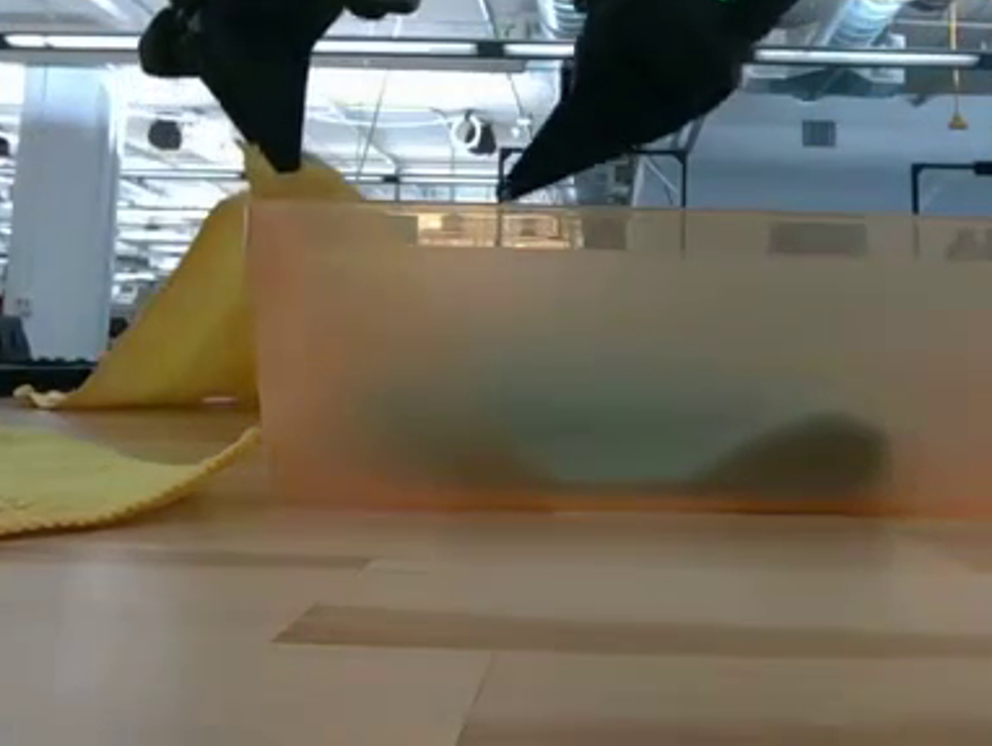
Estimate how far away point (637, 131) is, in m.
0.379
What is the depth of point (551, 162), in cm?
38.7
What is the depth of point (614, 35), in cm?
43.5
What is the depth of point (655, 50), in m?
0.329
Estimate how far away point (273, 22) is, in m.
0.388
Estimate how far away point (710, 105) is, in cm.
33.7
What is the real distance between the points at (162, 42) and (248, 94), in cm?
8.5
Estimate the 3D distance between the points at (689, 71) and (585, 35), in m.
0.055
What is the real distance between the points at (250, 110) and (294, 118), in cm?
1.9
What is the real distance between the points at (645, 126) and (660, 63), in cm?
5.1
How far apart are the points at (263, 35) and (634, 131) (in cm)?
17.4
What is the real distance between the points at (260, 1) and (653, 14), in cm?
17.0
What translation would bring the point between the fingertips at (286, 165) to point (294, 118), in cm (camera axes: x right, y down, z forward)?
0.5, -2.1, -0.5
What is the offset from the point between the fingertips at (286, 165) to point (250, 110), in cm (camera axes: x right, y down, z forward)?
-1.1, -2.3, -1.4
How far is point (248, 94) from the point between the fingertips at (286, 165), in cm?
3.6
